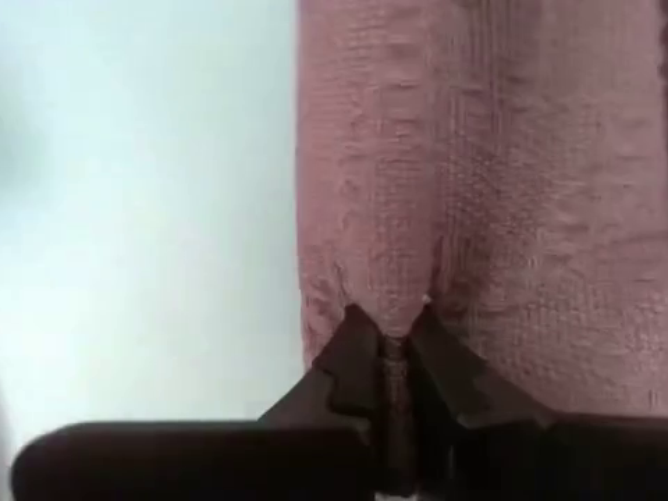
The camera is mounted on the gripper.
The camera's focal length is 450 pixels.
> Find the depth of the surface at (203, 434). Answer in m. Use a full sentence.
Looking through the camera, the surface at (203, 434) is about 0.034 m away.
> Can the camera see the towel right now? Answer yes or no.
Yes.
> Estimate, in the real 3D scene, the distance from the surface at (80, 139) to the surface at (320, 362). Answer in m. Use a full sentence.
The vector from the surface at (80, 139) to the surface at (320, 362) has a length of 0.119 m.
